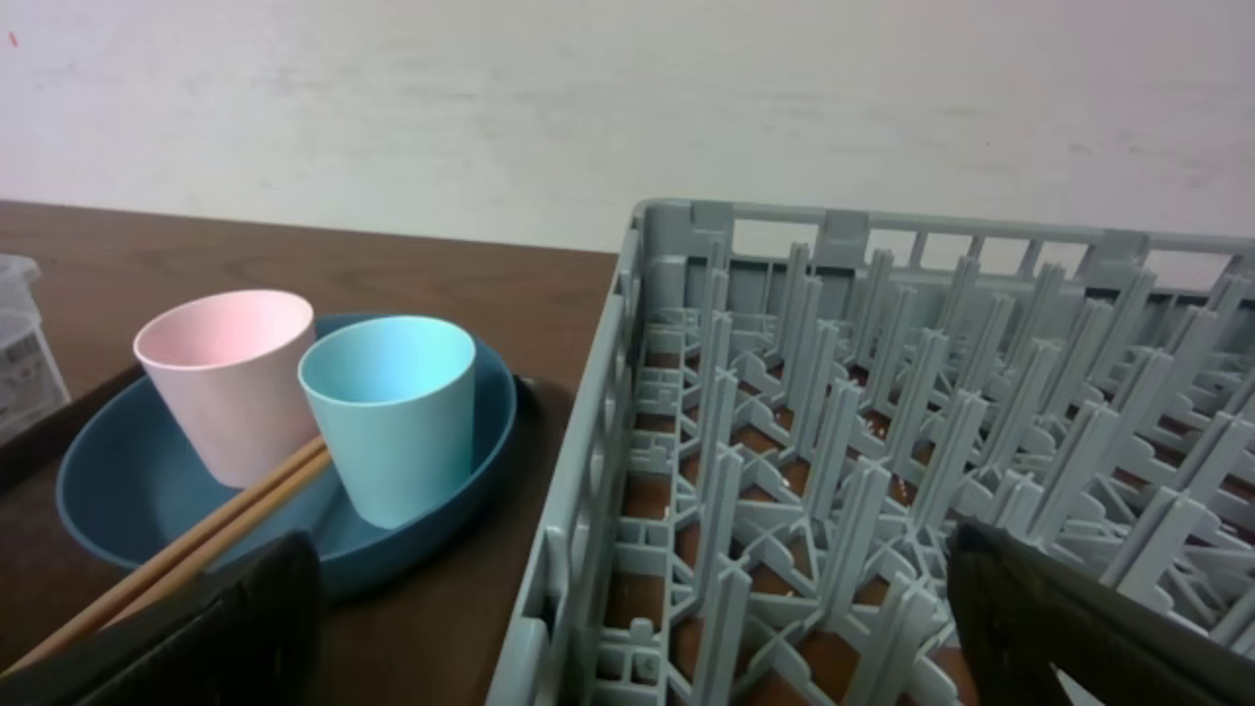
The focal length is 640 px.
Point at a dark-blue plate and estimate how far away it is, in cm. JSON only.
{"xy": [138, 489], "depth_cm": 30.3}
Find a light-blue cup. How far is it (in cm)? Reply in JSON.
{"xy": [385, 373], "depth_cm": 31.4}
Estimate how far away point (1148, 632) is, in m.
0.06
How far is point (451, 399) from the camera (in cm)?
27.0
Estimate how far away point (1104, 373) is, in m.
0.41
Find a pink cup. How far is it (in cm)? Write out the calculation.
Location: (250, 401)
Endpoints: (175, 418), (313, 332)
Size in the image = sqrt((313 - 175)^2 + (418 - 332)^2) = 163 px
True size ≈ 7.2 cm
Depth = focal length * true size / size in the image = 640 * 7.2 / 163 = 28.3 cm
